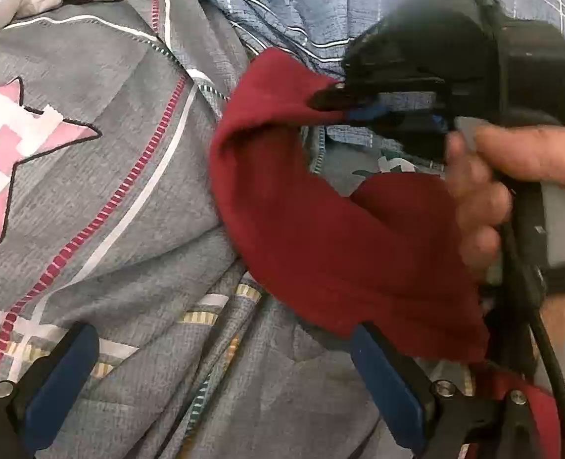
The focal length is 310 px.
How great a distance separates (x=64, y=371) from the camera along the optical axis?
66 millimetres

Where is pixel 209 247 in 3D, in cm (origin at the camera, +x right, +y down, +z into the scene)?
(-3.4, 0.8, 14.0)

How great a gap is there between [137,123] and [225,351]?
121 millimetres

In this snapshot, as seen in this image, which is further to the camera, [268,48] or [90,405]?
[268,48]

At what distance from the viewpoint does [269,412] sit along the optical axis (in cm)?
12.2

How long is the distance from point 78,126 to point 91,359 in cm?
10.1

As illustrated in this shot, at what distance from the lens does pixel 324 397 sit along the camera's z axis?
5.11 inches

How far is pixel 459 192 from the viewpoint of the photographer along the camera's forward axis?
0.382 feet

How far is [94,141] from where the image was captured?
0.114 meters

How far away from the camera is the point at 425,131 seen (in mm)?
131

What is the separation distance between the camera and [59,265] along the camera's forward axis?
0.285 ft

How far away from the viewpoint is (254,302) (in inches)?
5.94

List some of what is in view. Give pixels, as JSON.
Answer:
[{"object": "small dark red garment", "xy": [328, 240]}]

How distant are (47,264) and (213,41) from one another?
0.188 metres

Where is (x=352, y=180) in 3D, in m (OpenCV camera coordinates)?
(0.062, -0.042, 0.259)

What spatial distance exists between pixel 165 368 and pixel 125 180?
82 mm

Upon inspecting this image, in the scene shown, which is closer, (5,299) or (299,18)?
(5,299)
